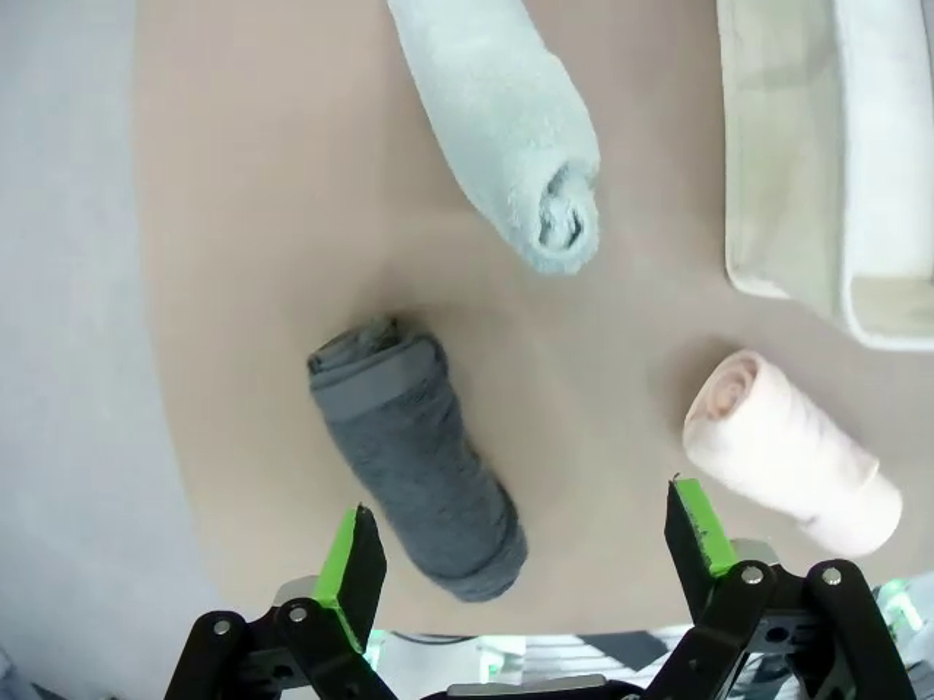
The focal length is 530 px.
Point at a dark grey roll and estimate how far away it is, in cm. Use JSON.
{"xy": [384, 394], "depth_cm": 29.3}
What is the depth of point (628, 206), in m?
0.32
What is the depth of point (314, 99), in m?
0.31
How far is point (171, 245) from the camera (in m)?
0.35
